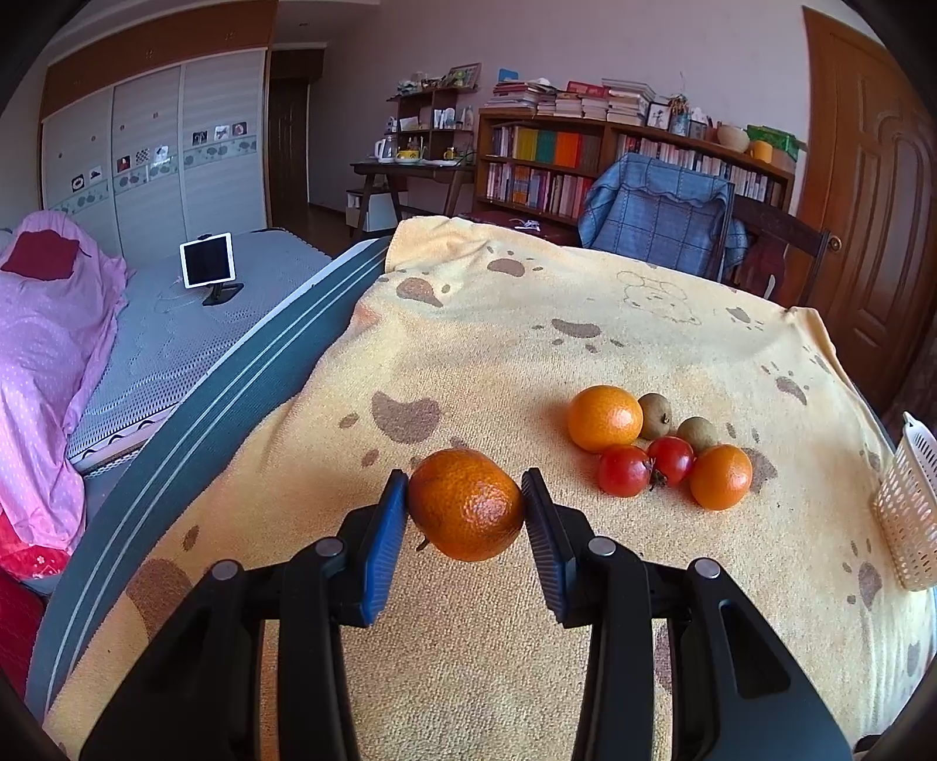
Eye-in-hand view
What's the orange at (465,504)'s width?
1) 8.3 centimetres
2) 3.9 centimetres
2
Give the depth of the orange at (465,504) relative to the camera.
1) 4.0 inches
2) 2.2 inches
1
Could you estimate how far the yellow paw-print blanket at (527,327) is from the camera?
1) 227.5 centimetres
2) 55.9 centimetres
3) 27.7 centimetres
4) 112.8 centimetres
3
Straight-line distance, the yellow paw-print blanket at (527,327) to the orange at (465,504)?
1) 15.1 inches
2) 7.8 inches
2
